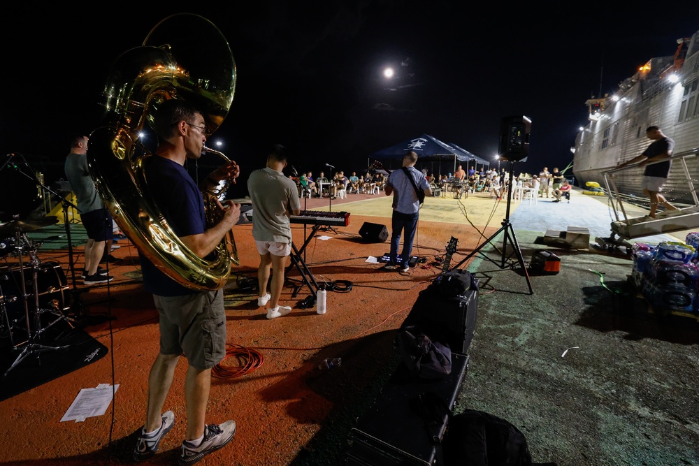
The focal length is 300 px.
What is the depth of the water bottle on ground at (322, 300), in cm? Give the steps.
Edge pixels: (321, 286), (321, 314)
Actual size ~ 36.0 cm
Size in the image = 314 - 286 = 28 px
Distance from the camera = focal length * actual size / size in the image = 300 * 36.0 / 28 = 385.7 cm
